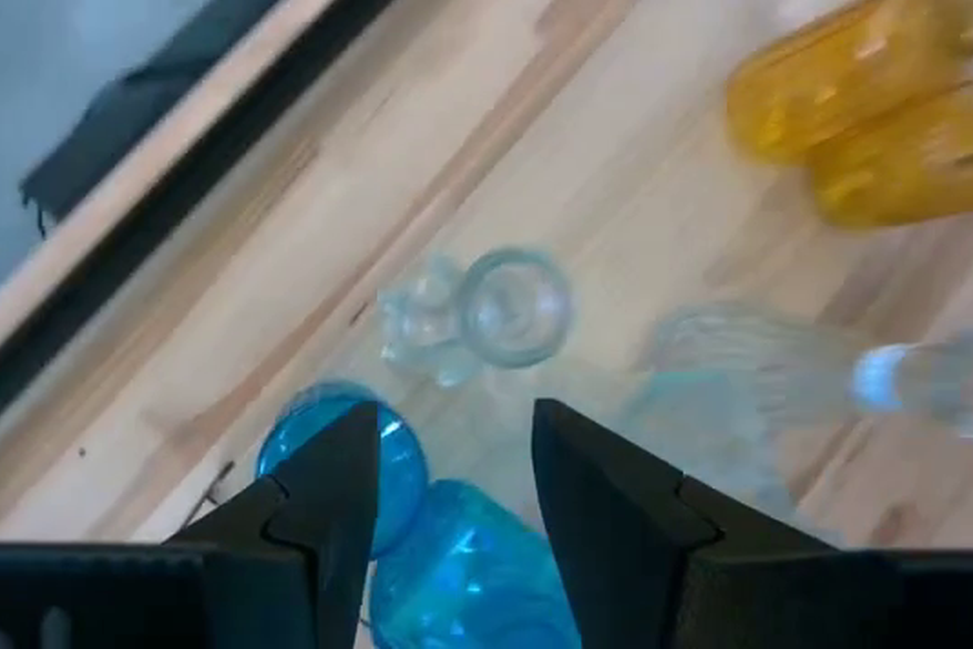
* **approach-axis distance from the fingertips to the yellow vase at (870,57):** 0.177 m
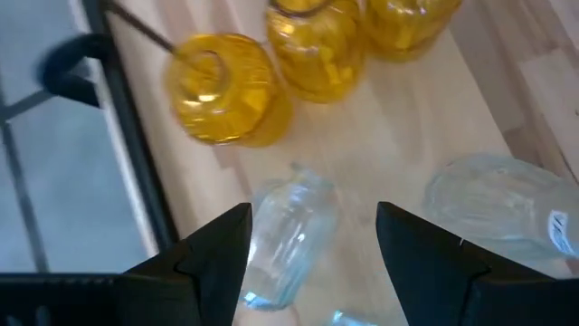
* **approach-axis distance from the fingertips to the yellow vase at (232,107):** 0.071 m
